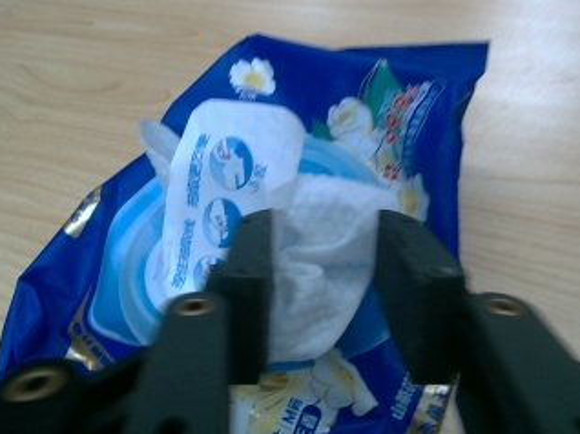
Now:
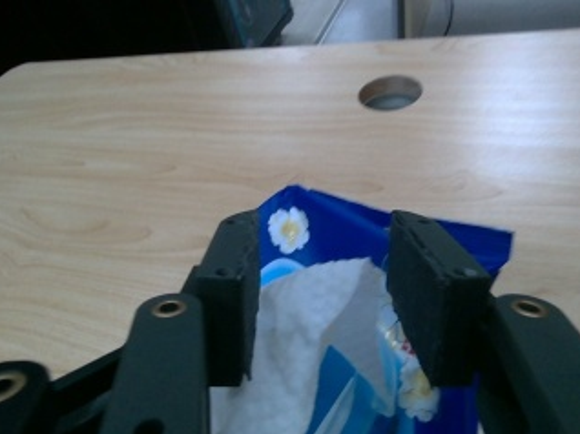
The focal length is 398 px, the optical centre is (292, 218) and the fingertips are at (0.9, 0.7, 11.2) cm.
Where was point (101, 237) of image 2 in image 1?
[113, 98]
